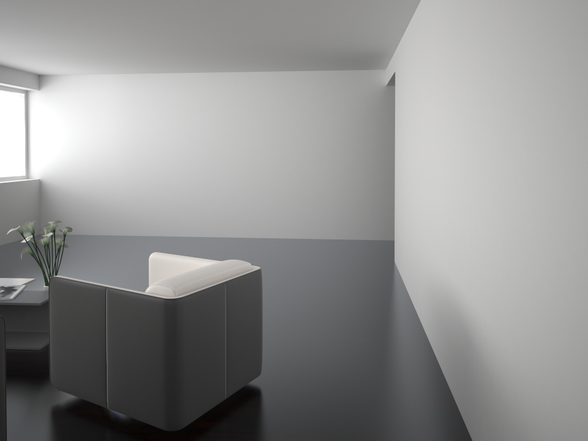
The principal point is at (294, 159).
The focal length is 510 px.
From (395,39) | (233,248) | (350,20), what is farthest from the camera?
(233,248)

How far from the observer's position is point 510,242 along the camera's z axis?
5.87ft

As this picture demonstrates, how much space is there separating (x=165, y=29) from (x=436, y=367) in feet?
12.3

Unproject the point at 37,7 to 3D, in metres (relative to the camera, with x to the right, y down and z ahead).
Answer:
(-2.10, -1.25, 4.13)

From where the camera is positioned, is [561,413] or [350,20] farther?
[350,20]

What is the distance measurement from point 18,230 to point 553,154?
11.8ft

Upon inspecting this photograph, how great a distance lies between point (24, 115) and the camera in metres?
7.91

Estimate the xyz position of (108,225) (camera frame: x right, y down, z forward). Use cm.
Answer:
(-288, 103, 786)

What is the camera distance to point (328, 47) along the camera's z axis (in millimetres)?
5795

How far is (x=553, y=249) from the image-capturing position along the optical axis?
4.67 ft

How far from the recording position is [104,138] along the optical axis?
7.84m

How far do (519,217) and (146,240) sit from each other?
6.48 meters

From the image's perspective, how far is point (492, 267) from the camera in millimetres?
2004

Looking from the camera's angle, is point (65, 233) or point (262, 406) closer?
point (262, 406)

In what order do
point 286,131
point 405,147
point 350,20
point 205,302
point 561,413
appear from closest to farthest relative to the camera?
1. point 561,413
2. point 205,302
3. point 350,20
4. point 405,147
5. point 286,131

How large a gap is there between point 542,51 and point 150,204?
7.02m

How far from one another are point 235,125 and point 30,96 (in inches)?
130

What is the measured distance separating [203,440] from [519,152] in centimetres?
187

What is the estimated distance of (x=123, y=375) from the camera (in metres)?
2.44

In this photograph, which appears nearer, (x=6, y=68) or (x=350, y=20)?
(x=350, y=20)

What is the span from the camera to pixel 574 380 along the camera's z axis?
1.29 meters

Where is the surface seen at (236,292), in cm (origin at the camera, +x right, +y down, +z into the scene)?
(-30, 70, 267)

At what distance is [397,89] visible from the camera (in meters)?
5.71
